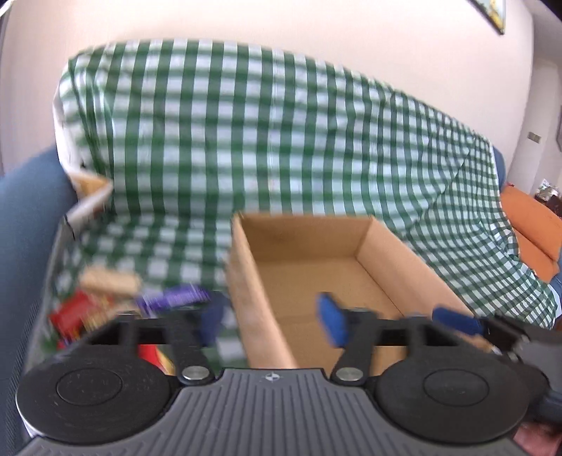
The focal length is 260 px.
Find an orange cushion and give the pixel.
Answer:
(530, 232)

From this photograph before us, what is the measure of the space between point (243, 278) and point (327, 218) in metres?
0.203

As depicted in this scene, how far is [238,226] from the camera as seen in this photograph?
1.232ft

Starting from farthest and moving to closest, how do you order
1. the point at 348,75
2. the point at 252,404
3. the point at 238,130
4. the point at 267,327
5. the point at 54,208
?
1. the point at 348,75
2. the point at 238,130
3. the point at 54,208
4. the point at 267,327
5. the point at 252,404

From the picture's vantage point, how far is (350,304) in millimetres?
427

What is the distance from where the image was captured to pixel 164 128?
487 millimetres

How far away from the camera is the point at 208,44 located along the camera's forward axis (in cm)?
49.3

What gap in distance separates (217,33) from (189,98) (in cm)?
27.9

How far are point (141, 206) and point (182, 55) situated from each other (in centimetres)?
37.0

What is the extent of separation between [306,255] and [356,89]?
50.4 cm

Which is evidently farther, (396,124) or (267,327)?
(396,124)

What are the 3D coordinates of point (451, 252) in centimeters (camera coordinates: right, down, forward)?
(59.5, 6.0, 73.0)

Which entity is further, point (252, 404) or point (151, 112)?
point (151, 112)

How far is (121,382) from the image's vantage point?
50 mm

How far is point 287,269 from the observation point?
0.478m

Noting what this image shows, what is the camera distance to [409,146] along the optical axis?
0.744 m

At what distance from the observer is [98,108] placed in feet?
1.350

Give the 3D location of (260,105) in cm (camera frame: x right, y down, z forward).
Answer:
(-3.2, -30.8, 57.1)
